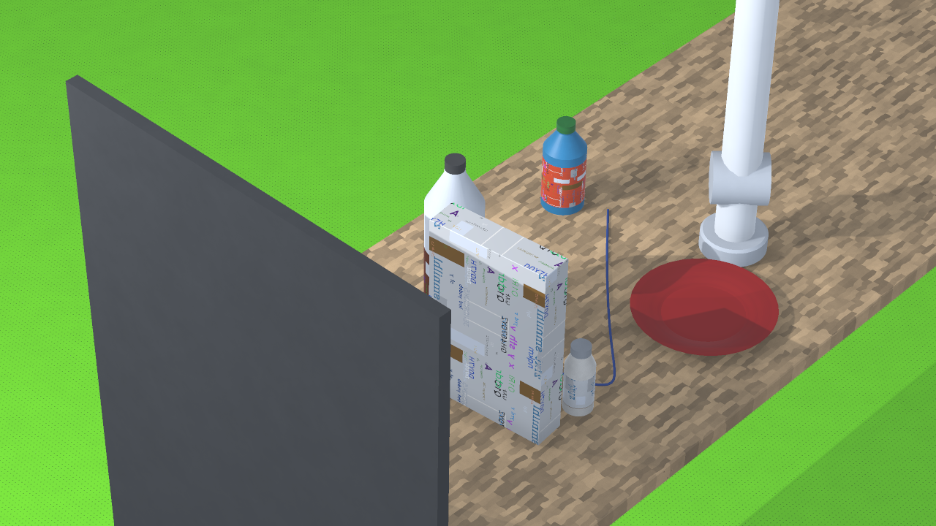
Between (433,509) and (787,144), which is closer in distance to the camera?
(433,509)

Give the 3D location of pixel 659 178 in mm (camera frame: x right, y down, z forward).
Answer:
(308, -136, 4029)

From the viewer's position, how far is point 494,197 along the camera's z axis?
3985mm

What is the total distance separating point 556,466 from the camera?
352.0 centimetres

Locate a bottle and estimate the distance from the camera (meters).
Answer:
(564,169), 3.894 meters

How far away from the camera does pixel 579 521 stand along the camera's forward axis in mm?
3438

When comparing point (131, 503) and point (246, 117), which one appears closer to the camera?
point (131, 503)

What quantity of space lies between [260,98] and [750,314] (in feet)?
7.161

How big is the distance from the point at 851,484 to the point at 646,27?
1559mm

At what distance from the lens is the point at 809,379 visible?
5003 mm

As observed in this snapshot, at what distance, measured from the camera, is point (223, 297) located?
10.473 feet

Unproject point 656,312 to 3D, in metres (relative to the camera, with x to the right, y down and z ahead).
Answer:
(0.283, 0.074, 3.766)

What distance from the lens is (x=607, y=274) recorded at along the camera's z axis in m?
3.837

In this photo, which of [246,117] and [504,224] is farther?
[246,117]

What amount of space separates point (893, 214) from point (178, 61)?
2.319 metres

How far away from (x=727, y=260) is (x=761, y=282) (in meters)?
0.072

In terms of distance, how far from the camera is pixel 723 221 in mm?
3836

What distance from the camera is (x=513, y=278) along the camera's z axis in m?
3.394
